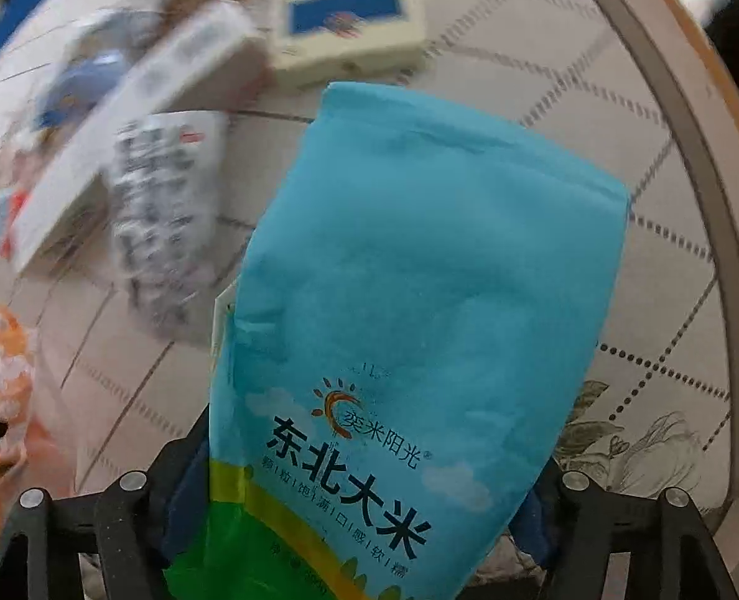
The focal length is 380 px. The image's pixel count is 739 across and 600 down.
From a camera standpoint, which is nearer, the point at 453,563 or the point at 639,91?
the point at 453,563

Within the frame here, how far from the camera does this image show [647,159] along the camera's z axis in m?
0.138

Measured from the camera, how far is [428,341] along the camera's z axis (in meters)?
0.084

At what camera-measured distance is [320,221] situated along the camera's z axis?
3.54 inches

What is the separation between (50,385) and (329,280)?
0.266 m

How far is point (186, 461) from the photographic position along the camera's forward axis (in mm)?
82

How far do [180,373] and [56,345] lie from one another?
0.129m

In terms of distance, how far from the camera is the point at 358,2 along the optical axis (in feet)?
0.530

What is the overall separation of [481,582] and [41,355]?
1.067ft

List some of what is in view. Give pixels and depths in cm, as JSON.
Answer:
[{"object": "blue rice bag", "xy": [418, 285], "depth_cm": 8.5}]

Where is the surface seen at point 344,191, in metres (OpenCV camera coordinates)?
(-0.006, -0.026, 0.090)

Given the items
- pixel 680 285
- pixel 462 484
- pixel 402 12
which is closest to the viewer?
pixel 462 484

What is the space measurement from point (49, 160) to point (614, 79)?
0.398 m

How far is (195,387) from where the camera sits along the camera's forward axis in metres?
0.181

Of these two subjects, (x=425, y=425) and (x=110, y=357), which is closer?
(x=425, y=425)

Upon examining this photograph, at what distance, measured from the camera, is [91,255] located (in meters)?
0.202

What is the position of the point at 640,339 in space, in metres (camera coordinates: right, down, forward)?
(0.120, 0.017, 0.138)

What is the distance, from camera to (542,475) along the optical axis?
0.080m
